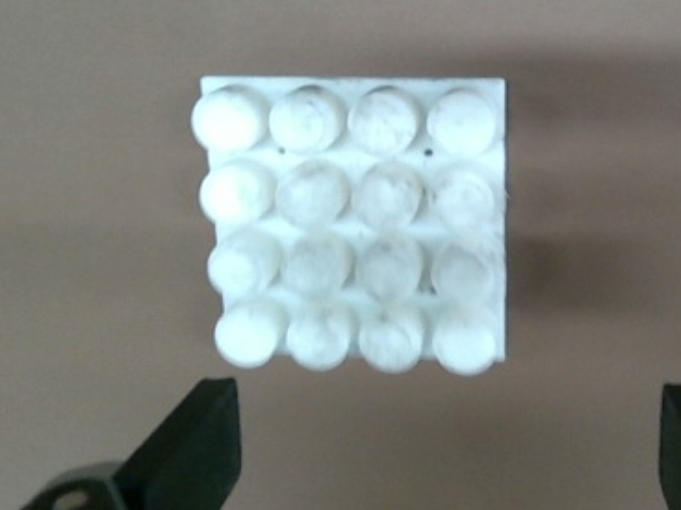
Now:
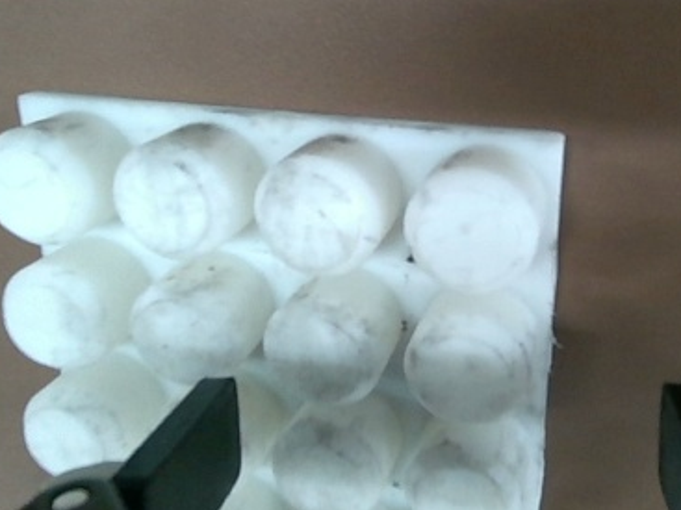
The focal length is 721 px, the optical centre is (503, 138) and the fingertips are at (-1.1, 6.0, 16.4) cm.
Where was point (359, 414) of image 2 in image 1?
[404, 241]
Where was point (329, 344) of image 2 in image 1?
[389, 192]
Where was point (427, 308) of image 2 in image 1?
[437, 176]
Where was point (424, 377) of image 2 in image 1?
[440, 206]
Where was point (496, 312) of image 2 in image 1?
[476, 169]
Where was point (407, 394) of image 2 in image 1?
[427, 232]
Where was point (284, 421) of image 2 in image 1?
[358, 254]
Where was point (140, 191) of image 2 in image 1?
[286, 118]
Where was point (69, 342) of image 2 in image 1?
[241, 209]
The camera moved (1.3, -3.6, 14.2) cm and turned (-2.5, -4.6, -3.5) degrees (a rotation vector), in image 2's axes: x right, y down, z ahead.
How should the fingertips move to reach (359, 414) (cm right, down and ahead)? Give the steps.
In image 1: (404, 241)
Lens distortion: small
Corrected for the turn = (404, 241) rotated by (2.5, 4.6, 3.5) degrees = (458, 204)
Shift in y = 204 - 414 = -210 px
Pixels from centre = 204 - 138 = 66 px
Depth = (focal length × move down - pixels from centre × move ahead) / shift = (721 × (-3.6) - 66 × 14.2) / (-210) = (-2595.6 - 937.2) / (-210) = -3532.8 / (-210) = 16.8 cm
Right of the camera = (x - centre x) × depth / focal length = (359 - 503) × 16.8 / 721 = -3.4 cm
Down from the camera = (y - centre y) × depth / focal length = (414 - 138) × 16.8 / 721 = 6.4 cm
Offset = (right, down, depth) - fingertips = (-3.4, 6.4, 16.8) - (-1.1, 6.0, 16.4) = (-2.3, 0.4, 0.4) cm
Between the fingers? maybe
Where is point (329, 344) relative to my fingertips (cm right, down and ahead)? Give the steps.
In image 1: (389, 192)
Lens distortion: small
Corrected for the turn = (389, 192) rotated by (2.5, 4.6, 3.5) degrees = (446, 155)
Shift in y = 155 - 344 = -189 px
Pixels from centre = 155 - 138 = 17 px
Depth = (focal length × move down - pixels from centre × move ahead) / shift = (721 × (-3.6) - 17 × 14.2) / (-189) = (-2595.6 - 241.4) / (-189) = -2837 / (-189) = 15.0 cm
Right of the camera = (x - centre x) × depth / focal length = (329 - 503) × 15.0 / 721 = -3.6 cm
Down from the camera = (y - centre y) × depth / focal length = (344 - 138) × 15.0 / 721 = 4.3 cm
Offset = (right, down, depth) - fingertips = (-3.6, 4.3, 15.0) - (-1.1, 6.0, 16.4) = (-2.5, -1.7, -1.4) cm
Between the fingers? no
